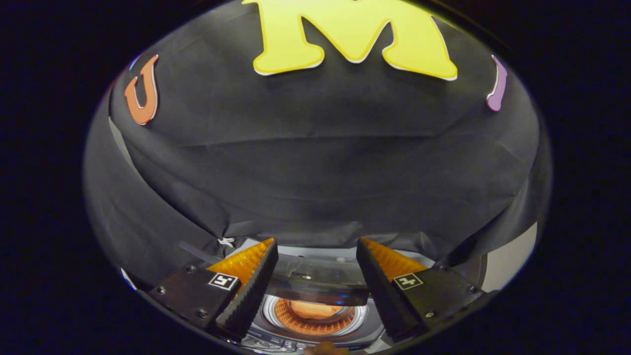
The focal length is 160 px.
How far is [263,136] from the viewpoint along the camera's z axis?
0.354 m

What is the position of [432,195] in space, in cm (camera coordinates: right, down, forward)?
(44.8, 6.9, 51.7)

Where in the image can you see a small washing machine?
(315,340)

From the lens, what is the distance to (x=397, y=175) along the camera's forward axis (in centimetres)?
44.5

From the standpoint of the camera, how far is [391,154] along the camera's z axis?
379mm

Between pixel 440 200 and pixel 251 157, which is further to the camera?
pixel 440 200

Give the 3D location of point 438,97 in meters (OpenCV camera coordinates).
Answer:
(0.255, -0.204, 0.218)

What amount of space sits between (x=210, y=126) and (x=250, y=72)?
0.675ft

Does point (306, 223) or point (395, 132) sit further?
point (306, 223)

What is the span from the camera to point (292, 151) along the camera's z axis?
394 millimetres

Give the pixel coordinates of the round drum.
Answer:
[315,316]

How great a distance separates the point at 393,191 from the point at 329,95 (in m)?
0.416

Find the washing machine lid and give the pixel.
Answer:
(318, 284)

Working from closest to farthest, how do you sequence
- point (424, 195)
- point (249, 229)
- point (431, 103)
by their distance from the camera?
point (431, 103)
point (424, 195)
point (249, 229)

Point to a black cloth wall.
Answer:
[315,162]

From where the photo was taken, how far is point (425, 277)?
0.202 ft

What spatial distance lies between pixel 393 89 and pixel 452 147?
27.6cm

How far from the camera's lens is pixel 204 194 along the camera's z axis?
0.640m

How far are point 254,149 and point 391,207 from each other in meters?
0.564

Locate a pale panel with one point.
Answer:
[508, 261]

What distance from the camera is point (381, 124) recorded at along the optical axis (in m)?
0.308

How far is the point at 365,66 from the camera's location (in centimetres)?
19.7
